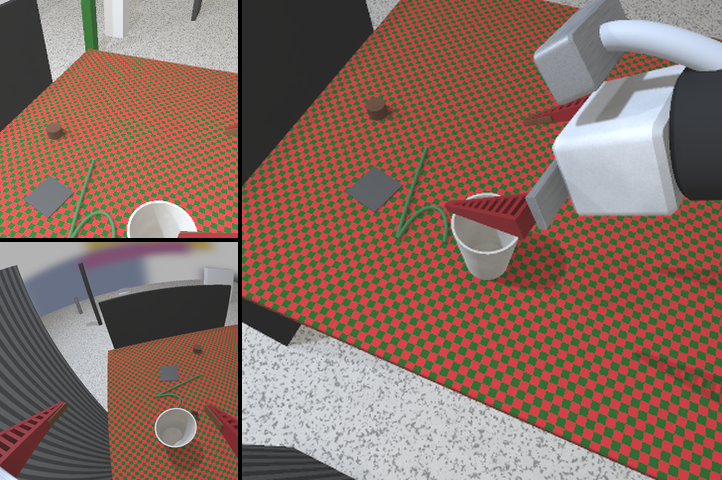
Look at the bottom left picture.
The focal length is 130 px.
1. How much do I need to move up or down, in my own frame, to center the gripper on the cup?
Down: 8.1 inches
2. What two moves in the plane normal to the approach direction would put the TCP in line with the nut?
Right: 6.9 inches, then down: 6.9 inches
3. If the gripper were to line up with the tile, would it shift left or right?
Right
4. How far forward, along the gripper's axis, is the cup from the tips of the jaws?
8.1 inches
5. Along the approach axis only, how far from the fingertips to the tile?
14.7 inches
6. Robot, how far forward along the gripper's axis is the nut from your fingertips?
8.9 inches
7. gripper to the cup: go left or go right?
Right
